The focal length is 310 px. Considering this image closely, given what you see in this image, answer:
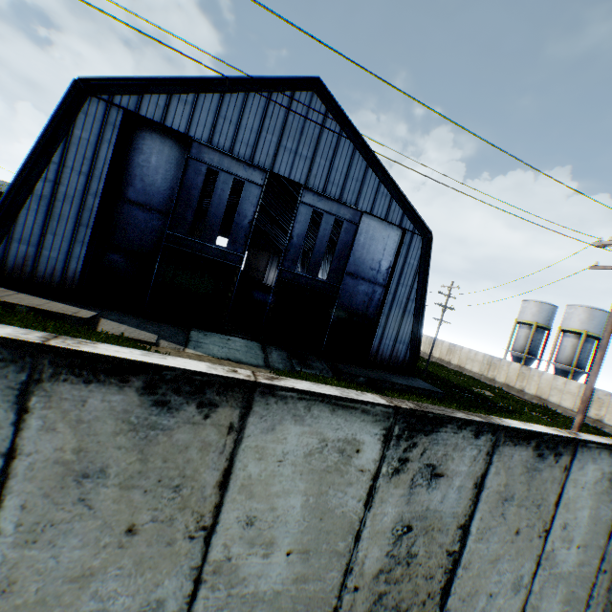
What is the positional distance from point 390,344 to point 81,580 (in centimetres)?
2308

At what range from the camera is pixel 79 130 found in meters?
15.8

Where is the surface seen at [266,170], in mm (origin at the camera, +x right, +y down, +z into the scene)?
(-2444, -8332, 18844)

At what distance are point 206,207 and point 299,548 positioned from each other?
5983cm

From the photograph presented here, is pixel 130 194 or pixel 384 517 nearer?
pixel 384 517

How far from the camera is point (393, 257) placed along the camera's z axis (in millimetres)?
22656

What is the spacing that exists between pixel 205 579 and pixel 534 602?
384cm

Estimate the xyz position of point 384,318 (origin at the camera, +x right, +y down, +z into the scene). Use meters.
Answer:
(5.95, 0.97, 23.09)

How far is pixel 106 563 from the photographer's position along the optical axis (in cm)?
194

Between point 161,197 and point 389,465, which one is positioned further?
point 161,197

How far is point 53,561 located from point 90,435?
2.64 feet

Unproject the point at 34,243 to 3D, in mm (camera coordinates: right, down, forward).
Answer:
(-13981, -3230, 15781)

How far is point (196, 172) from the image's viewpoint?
1762 cm

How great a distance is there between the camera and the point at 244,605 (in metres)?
2.29

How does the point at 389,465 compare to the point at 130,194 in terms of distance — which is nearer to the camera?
the point at 389,465

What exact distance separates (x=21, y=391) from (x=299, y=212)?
19.3 meters

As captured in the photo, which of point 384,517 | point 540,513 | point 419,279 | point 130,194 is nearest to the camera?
point 384,517

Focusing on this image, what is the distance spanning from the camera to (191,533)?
2094 millimetres

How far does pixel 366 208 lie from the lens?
2148 centimetres

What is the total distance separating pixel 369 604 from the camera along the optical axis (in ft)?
8.83

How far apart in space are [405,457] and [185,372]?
1959mm

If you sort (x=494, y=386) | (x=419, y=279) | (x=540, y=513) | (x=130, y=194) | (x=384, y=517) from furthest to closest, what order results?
(x=494, y=386) → (x=419, y=279) → (x=130, y=194) → (x=540, y=513) → (x=384, y=517)

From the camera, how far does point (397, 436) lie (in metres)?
2.55
